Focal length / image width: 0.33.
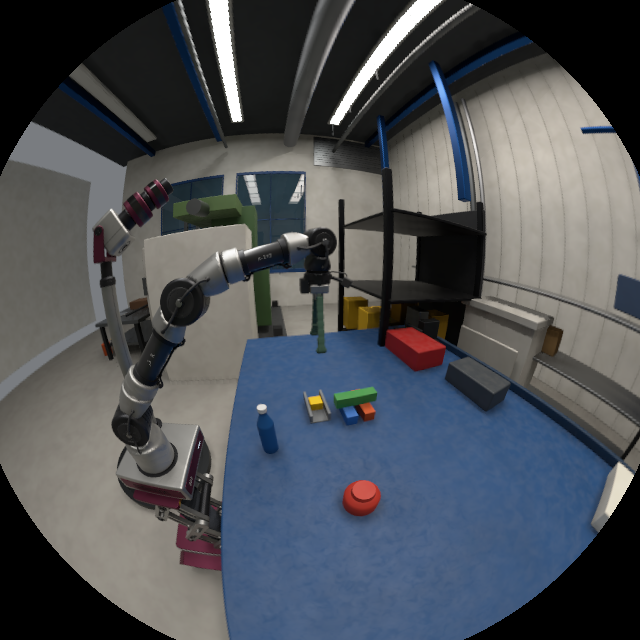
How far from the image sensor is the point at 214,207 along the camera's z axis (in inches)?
106.29

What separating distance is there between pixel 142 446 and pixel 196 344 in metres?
2.424

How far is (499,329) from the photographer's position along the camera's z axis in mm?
1367

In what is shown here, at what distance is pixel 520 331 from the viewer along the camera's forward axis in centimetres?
114.8

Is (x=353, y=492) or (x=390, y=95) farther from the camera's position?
(x=390, y=95)

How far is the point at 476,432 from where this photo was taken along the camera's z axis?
2.151 feet

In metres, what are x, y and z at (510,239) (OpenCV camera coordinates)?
(3.444, -1.455, 2.518)

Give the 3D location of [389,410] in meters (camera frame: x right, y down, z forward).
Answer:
(0.324, 0.422, 0.889)

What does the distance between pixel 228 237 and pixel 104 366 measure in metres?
3.742

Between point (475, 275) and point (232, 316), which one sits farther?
point (232, 316)

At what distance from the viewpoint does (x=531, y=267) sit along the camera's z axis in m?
2.198

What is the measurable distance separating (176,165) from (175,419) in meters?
7.397

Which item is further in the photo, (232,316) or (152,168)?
(152,168)

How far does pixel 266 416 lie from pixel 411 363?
3.142 ft

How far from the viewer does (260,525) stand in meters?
0.381

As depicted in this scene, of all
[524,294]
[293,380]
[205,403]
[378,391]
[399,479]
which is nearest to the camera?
[399,479]

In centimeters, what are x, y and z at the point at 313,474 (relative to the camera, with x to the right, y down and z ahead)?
(-2.2, 52.1, 58.2)

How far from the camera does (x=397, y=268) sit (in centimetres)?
650.4

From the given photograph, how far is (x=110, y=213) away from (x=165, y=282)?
7.603ft

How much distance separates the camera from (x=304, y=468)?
1.988 ft

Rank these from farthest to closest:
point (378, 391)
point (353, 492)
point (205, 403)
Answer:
point (205, 403) → point (378, 391) → point (353, 492)

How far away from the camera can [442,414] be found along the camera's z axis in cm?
81.1

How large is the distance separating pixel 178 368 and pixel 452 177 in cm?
659.4
